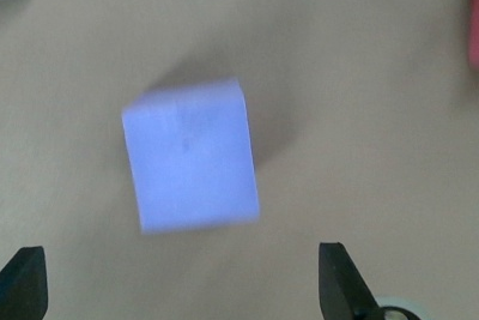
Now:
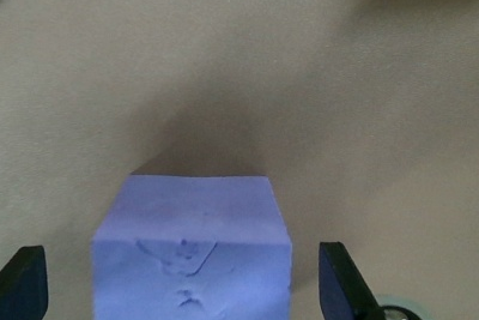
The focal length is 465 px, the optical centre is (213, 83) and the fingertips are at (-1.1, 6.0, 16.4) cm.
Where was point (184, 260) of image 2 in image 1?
[181, 121]
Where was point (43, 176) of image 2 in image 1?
[83, 103]
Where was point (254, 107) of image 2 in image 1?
[219, 31]
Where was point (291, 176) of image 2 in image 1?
[253, 75]
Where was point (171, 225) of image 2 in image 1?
[171, 105]
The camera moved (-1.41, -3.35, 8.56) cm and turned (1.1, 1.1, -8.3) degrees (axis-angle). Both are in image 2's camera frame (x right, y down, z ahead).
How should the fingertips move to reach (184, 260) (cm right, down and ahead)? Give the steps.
Match in image 1: (181, 121)
Lens distortion: small
With the camera's turn undone = (181, 121) rotated by (-1.1, -1.1, 8.3) degrees = (166, 124)
Parallax in y = 124 - 260 = -136 px
Pixels from centre = 124 - 83 = 41 px
Depth = (focal length × move down - pixels from centre × move ahead) / parallax = (465 × (-3.35) - 41 × 8.56) / (-136) = (-1557.75 - 350.96) / (-136) = -1908.71 / (-136) = 14.0 cm
Right of the camera = (x - centre x) × depth / focal length = (184 - 213) × 14.0 / 465 = -0.9 cm
Down from the camera = (y - centre y) × depth / focal length = (260 - 83) × 14.0 / 465 = 5.3 cm
From the fingertips = (right, down, depth) - fingertips = (-0.9, 5.3, 14.0) - (-1.1, 6.0, 16.4) = (0.2, -0.7, -2.4) cm
Would closing now pinch that exact spot? yes
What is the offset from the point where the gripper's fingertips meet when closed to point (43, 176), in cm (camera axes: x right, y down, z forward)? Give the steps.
Match in image 1: (83, 103)
Lens distortion: small
With the camera's turn undone = (83, 103) rotated by (-1.1, -1.1, 8.3) degrees = (71, 92)
Parallax in y = 92 - 176 = -84 px
Pixels from centre = 92 - 83 = 9 px
Depth = (focal length × move down - pixels from centre × move ahead) / parallax = (465 × (-3.35) - 9 × 8.56) / (-84) = (-1557.75 - 77.04) / (-84) = -1634.79 / (-84) = 19.5 cm
Right of the camera = (x - centre x) × depth / focal length = (43 - 213) × 19.5 / 465 = -7.1 cm
Down from the camera = (y - centre y) × depth / focal length = (176 - 83) × 19.5 / 465 = 3.9 cm
From the fingertips = (right, down, depth) - fingertips = (-7.1, 3.9, 19.5) - (-1.1, 6.0, 16.4) = (-6.0, -2.1, 3.1) cm
Would closing now pinch that exact spot? no
